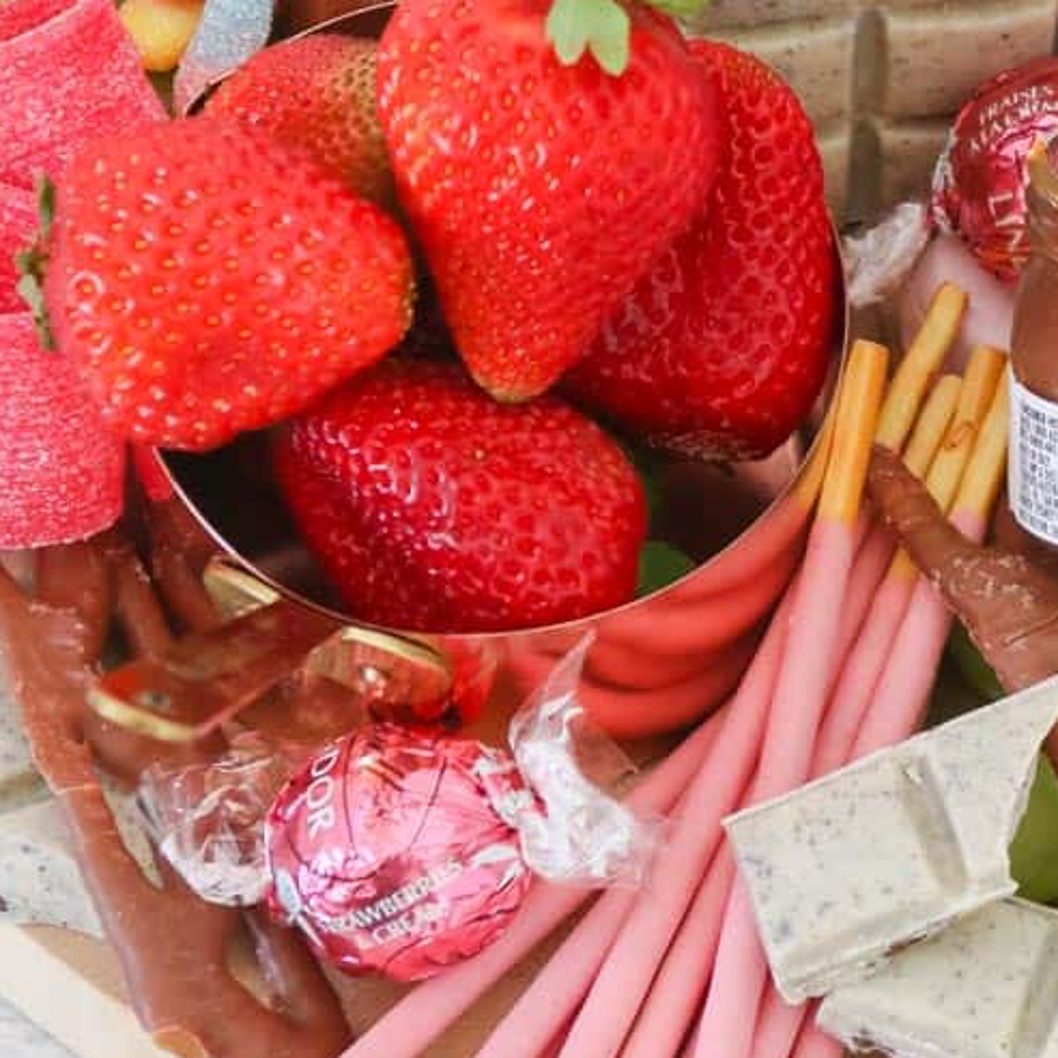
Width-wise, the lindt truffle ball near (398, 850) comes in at 2.7 cm.
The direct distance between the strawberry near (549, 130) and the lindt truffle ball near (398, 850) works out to 7.4 cm.
